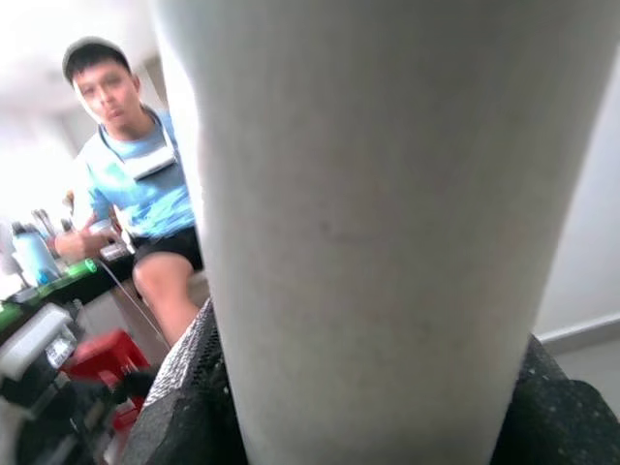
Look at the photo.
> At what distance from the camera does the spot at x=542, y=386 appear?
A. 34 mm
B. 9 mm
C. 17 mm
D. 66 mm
D.
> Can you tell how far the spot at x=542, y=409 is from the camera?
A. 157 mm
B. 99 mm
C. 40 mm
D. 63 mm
D.
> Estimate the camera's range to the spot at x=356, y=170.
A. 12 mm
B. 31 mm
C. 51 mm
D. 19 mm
C.
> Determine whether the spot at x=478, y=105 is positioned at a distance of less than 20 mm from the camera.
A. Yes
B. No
B.
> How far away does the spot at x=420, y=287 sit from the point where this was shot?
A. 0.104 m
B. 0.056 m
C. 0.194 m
B.
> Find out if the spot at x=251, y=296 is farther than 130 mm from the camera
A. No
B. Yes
A.
